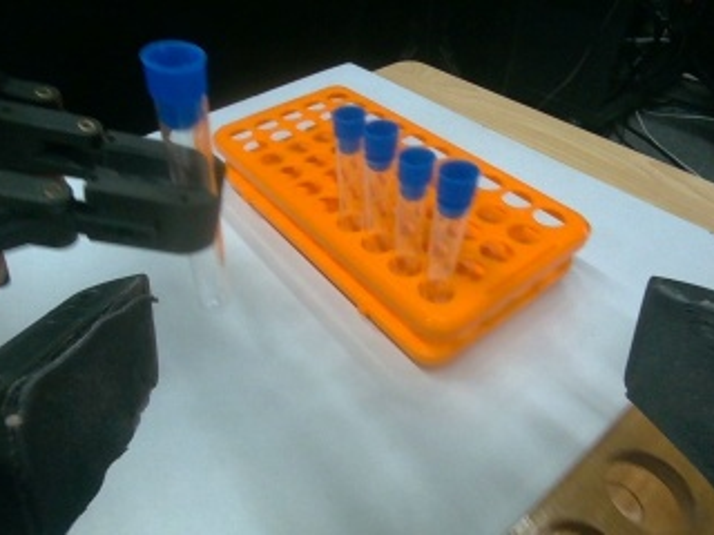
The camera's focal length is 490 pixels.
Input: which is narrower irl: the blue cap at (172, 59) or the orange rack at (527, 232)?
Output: The blue cap.
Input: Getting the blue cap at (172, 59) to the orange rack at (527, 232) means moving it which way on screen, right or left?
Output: Right.
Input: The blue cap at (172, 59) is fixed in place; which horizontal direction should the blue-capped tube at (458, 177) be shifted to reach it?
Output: Left.
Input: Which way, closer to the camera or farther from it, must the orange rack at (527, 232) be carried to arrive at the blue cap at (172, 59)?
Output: Closer.
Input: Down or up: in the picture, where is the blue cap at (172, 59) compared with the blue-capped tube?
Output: Up.
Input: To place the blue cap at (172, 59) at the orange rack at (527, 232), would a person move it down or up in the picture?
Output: Down.
